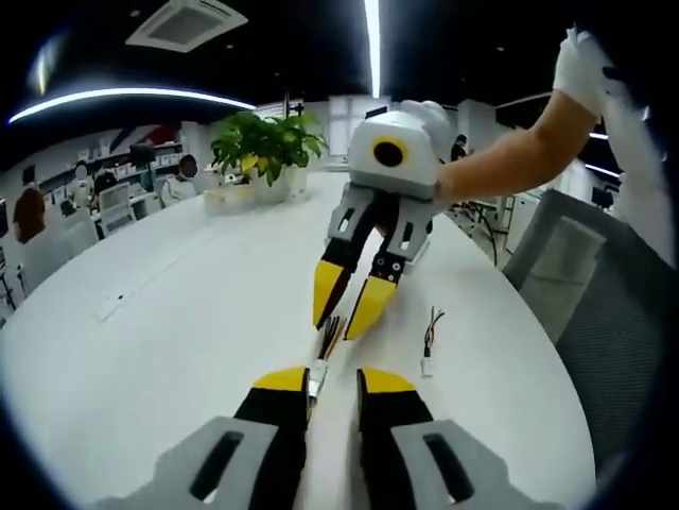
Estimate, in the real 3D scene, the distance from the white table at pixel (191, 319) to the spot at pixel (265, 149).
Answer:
around 53.1 centimeters
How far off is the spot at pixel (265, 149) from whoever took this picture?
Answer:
around 56.2 centimeters
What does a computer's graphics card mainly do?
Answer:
A graphics card mainly processes and renders the images shown on a display.
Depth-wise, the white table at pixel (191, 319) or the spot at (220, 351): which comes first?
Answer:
the spot at (220, 351)
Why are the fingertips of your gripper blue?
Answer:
They're yellow and black, not blue.
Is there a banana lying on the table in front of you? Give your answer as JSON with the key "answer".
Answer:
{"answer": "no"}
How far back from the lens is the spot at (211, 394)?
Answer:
around 13.1 centimeters
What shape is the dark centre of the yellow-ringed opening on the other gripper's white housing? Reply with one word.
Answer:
Round
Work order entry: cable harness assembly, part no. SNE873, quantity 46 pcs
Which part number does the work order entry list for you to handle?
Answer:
The work order lists part number SNE873.
